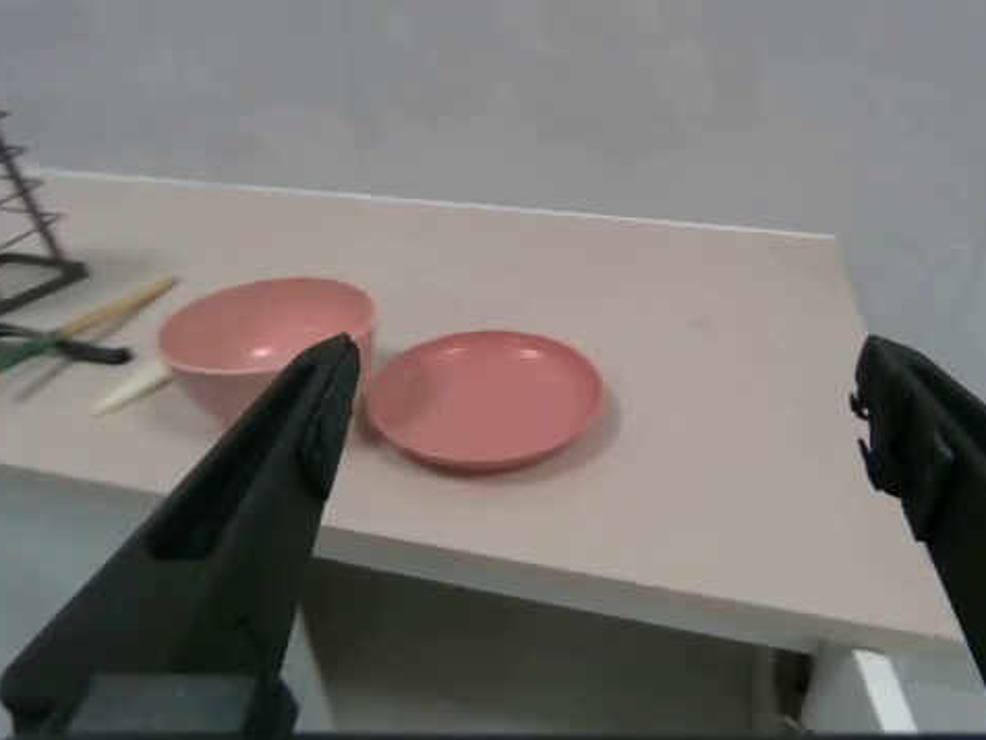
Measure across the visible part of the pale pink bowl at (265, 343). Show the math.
Physical size ≈ 13.7 cm
Endpoints: (173, 375), (373, 308)
Apparent size = √((373 - 173)² + (375 - 308)²) = 211 px
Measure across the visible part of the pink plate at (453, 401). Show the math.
Physical size ≈ 16.4 cm
Endpoints: (367, 401), (601, 401)
Apparent size = 601 - 367 = 234 px
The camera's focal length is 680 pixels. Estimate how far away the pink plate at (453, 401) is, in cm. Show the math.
Depth = focal length × physical size / apparent size = 680 × 16.4 / 234 = 47.7 cm
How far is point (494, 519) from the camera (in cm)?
39.7
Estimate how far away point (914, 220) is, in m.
0.789
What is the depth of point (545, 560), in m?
0.370
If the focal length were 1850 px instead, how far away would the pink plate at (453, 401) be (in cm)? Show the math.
Depth = focal length × physical size / apparent size = 1850 × 16.4 / 234 = 129.7 cm
